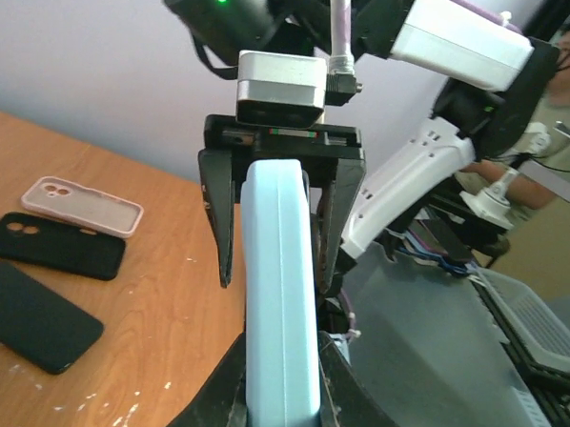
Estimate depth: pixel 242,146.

23.8 centimetres

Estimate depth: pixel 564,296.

126.6 centimetres

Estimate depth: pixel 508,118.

40.7 centimetres

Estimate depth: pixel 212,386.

6.4 centimetres

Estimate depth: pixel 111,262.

47.5 centimetres

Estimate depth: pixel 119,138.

73.2 centimetres

